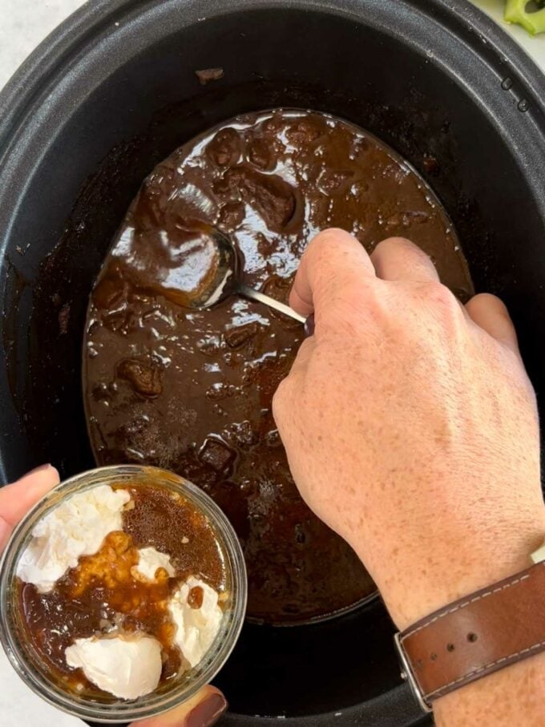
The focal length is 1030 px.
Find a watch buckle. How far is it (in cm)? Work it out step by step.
Location: (410, 675)
Endpoints: (393, 636), (425, 712)
Apparent size = √((425 - 393)² + (712 - 636)²) = 82 px
True size ≈ 2.6 cm
Distance = focal length × true size / apparent size = 1030 × 2.6 / 82 = 32.7 cm
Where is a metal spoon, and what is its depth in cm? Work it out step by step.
Location: (229, 279)
Endpoints: (199, 228), (304, 322)
Apparent size = √((304 - 199)² + (322 - 228)²) = 141 px
True size ≈ 5.8 cm
Distance = focal length × true size / apparent size = 1030 × 5.8 / 141 = 42.4 cm
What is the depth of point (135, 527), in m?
0.382
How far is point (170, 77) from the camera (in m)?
0.403
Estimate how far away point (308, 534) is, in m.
0.419
